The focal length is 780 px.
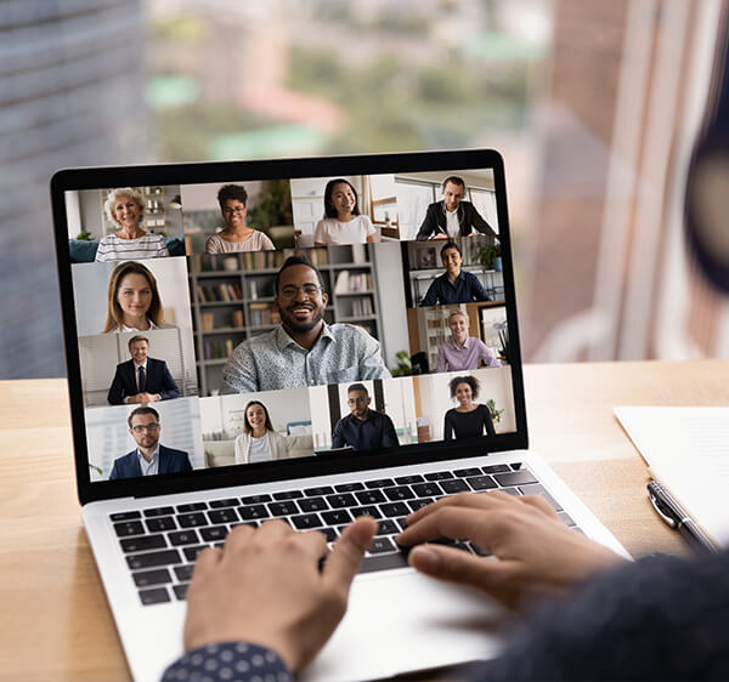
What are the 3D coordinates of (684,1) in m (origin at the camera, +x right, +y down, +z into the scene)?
(0.92, -0.97, 2.22)

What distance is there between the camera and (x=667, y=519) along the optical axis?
2.15 feet

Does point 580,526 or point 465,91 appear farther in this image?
point 465,91

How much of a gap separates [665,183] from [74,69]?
1722mm

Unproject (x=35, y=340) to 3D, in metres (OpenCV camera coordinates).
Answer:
(-0.61, 0.00, 1.45)

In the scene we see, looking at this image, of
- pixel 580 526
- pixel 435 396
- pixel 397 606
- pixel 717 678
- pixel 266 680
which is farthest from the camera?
pixel 435 396

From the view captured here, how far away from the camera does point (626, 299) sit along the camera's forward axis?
8.37ft

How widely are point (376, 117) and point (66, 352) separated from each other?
1621mm

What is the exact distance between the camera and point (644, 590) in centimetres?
24

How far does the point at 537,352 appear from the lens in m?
2.65

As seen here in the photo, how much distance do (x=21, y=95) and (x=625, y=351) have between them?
6.45ft

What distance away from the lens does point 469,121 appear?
223 centimetres

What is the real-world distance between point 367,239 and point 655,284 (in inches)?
79.7

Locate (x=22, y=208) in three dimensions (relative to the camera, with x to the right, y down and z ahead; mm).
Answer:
(-603, -235, 1371)

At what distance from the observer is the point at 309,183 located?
0.71 metres

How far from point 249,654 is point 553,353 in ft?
7.89

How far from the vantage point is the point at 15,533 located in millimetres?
649

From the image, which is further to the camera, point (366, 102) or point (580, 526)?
point (366, 102)

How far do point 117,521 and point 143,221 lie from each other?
0.83 feet

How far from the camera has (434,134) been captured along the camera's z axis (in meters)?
2.16

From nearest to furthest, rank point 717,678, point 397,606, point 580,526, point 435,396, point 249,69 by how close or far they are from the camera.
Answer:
1. point 717,678
2. point 397,606
3. point 580,526
4. point 435,396
5. point 249,69

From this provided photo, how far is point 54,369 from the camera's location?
1.50m

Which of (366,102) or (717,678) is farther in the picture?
(366,102)
